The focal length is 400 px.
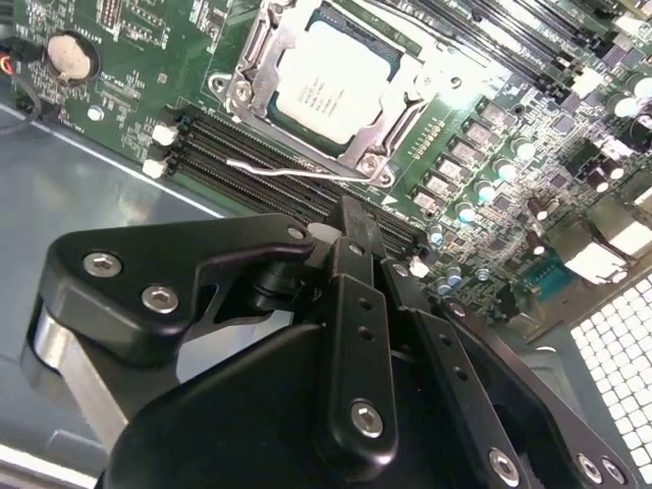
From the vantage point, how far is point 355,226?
136 mm

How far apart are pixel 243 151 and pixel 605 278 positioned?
193 millimetres

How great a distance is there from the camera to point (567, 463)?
0.254 ft

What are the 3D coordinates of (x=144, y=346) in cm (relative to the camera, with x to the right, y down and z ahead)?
(-3.0, 1.7, 6.6)

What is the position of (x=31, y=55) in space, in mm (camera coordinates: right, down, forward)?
(-140, -89, 190)

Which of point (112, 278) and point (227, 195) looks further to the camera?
point (227, 195)

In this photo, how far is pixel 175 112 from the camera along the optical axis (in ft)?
0.62

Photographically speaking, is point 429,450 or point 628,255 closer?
point 429,450

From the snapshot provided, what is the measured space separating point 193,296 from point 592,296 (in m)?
0.21

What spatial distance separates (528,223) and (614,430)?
0.10 m

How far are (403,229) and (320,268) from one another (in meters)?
0.12

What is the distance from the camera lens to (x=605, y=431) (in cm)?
16.9

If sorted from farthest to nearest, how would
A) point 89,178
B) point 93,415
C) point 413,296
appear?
point 89,178, point 413,296, point 93,415

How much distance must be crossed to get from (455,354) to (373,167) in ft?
0.43

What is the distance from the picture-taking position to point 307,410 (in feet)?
0.22

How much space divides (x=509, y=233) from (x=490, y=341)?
13.1 centimetres

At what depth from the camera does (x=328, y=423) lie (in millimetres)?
60

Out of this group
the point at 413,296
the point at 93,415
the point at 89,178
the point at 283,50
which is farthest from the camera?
the point at 89,178

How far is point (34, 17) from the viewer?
186 millimetres

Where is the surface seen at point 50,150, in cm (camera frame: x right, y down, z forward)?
(-13.9, -4.7, 20.2)

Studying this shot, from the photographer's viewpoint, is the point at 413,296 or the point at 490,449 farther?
the point at 413,296

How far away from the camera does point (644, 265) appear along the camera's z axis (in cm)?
18.6

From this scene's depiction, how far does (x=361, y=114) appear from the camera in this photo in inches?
7.37
